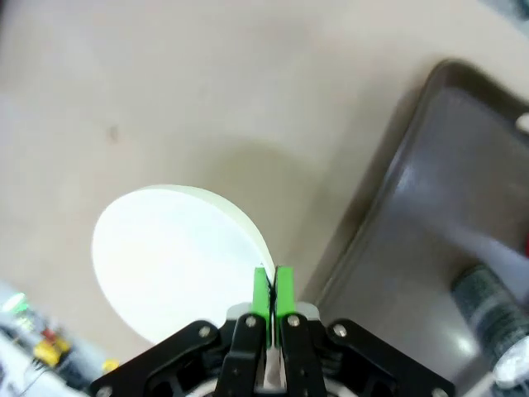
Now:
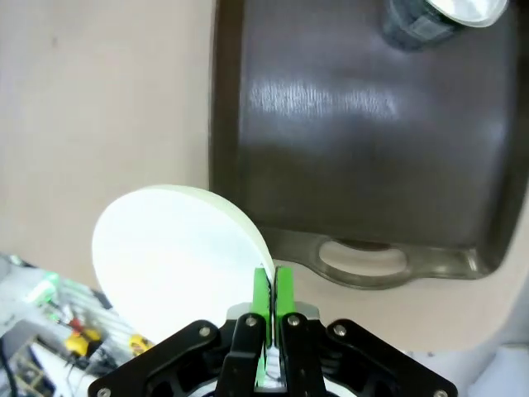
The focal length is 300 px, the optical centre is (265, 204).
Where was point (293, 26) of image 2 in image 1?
[396, 268]
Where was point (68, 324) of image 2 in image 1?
[41, 333]
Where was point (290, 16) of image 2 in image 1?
[398, 259]
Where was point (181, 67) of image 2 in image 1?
[281, 258]
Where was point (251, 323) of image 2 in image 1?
on the gripper
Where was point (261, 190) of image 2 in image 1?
hidden
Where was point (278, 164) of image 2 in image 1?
hidden
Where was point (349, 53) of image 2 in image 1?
[421, 298]
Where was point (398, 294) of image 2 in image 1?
out of view
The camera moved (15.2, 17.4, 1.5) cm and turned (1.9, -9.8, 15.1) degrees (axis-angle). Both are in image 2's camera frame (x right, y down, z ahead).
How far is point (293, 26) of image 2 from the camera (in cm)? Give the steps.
Match in image 1: (396, 268)
Lens distortion: too large to triangulate
Depth: about 21.4 cm
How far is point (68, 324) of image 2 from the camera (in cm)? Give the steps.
Match in image 1: (41, 333)
Lens distortion: too large to triangulate
Depth: about 63.5 cm
